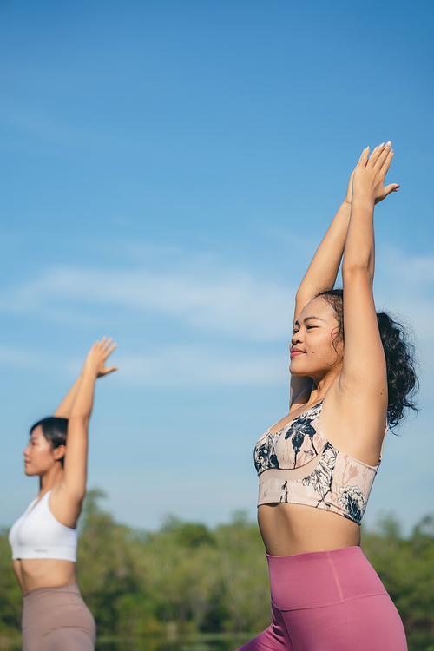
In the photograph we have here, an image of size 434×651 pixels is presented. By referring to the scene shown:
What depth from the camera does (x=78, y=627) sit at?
375 centimetres

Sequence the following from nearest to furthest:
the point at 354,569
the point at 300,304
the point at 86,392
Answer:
the point at 354,569 → the point at 300,304 → the point at 86,392

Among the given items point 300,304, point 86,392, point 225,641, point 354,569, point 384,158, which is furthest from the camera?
point 225,641

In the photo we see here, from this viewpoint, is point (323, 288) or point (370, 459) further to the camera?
point (323, 288)

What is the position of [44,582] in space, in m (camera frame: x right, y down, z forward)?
(-1.10, 1.64, 3.94)

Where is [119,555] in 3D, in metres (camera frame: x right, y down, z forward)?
(-6.72, 15.85, 42.44)

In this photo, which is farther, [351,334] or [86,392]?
[86,392]

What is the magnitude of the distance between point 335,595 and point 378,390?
77 cm

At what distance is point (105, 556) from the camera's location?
41.8 metres

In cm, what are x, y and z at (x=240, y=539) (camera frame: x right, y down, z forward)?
(207, 1855, 5350)

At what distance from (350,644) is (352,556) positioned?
29 cm

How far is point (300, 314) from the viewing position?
2.88 metres

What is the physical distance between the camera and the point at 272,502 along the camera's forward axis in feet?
7.93

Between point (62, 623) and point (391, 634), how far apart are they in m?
2.32

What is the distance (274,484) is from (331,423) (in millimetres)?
333

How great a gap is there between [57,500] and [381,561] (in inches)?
1751

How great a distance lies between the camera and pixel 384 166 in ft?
9.46

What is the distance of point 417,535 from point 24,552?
51728 mm

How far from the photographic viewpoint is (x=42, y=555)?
4.00 meters

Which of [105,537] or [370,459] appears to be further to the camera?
[105,537]

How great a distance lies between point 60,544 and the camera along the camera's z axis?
4043 millimetres

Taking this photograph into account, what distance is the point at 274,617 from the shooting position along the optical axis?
2527mm

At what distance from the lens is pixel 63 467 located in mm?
4410
